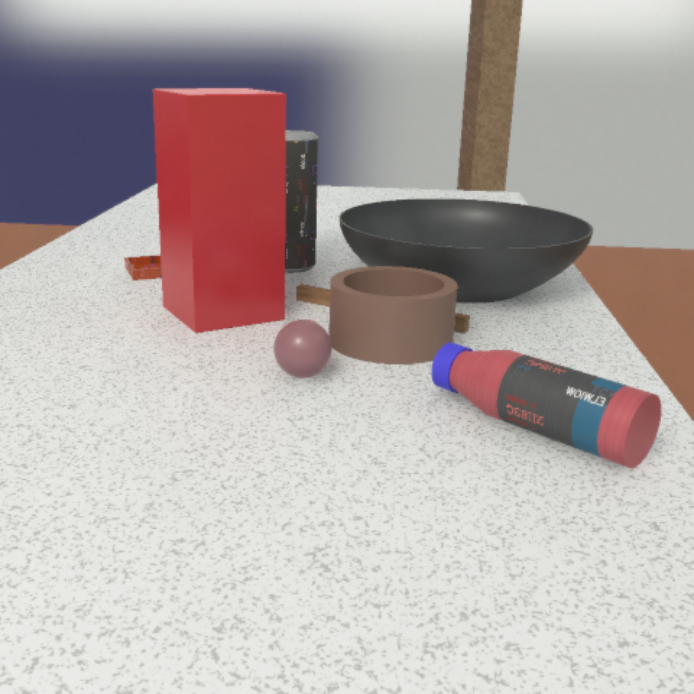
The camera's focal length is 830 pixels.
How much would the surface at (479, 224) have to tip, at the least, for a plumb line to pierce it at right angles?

54°.

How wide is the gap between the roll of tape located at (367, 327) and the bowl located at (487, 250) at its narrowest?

24 millimetres.

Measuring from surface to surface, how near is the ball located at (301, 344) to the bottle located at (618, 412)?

72 millimetres.

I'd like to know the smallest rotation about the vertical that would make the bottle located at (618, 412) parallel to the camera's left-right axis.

44°.

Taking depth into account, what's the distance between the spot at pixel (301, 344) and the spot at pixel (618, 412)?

203 millimetres.

